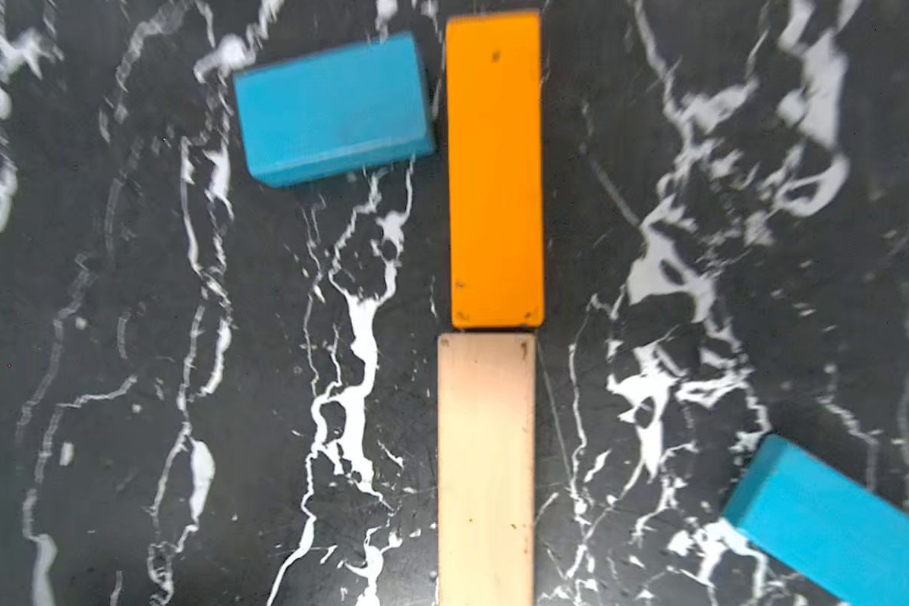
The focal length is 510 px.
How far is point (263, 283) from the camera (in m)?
0.192
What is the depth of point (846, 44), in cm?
17.0
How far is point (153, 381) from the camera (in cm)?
19.6
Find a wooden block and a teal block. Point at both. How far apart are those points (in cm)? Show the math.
Wooden block: pixel (488, 362), depth ≈ 16.9 cm
Teal block: pixel (331, 112), depth ≈ 17.3 cm
Difference across the image ≈ 9.5 cm
Depth difference = 17.3 - 16.9 = 0.4 cm
Straight-line distance = sqrt(difference across the image^2 + depth difference^2) = sqrt(9.5^2 + 0.4^2) = 9.5 cm
